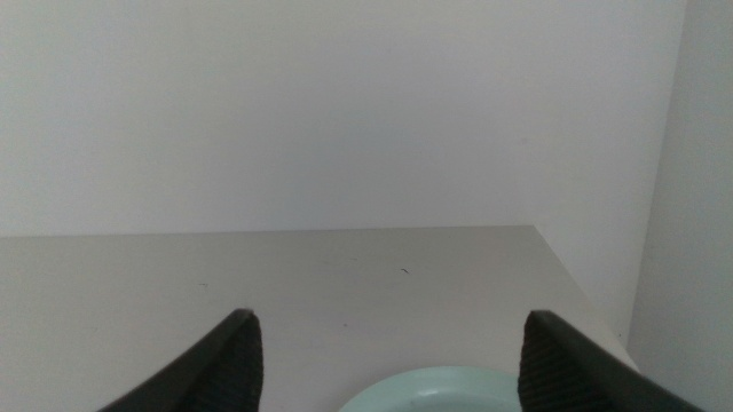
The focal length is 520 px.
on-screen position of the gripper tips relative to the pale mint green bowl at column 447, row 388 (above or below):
above
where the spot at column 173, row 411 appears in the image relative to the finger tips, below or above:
below
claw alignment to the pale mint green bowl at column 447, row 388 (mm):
right by 49 and down by 178
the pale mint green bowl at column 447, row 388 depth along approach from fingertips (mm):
199
